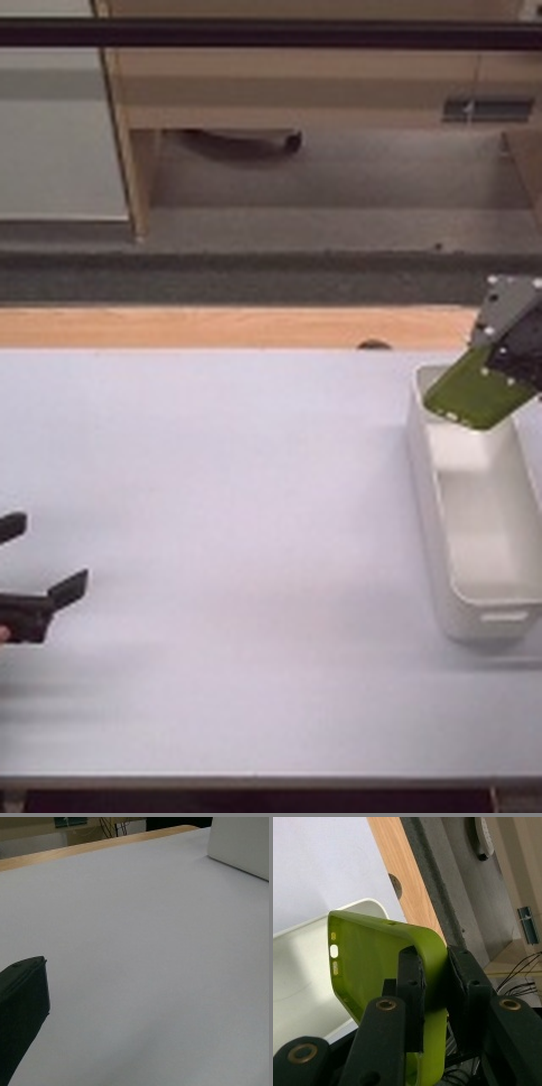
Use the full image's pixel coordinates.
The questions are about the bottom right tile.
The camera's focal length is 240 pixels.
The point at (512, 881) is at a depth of 129.1 centimetres.
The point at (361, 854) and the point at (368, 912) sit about 14.1 centimetres from each other.
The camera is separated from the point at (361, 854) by 35.9 centimetres.
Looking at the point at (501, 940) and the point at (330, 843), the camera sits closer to the point at (330, 843).
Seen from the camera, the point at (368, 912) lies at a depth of 26.5 centimetres.
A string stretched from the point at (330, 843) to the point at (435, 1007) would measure 31.1 centimetres.
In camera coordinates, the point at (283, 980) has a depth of 27.0 centimetres.
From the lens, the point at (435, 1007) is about 9.3 centimetres away.
